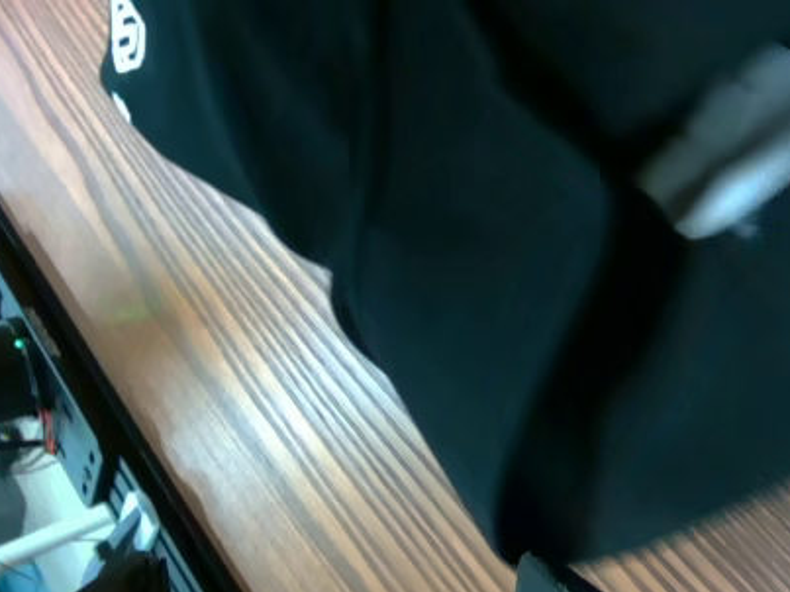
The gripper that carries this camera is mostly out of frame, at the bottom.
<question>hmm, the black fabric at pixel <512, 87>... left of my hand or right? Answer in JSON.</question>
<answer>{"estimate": "right"}</answer>
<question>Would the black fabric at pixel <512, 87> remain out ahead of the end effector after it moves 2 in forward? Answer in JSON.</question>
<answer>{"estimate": true}</answer>
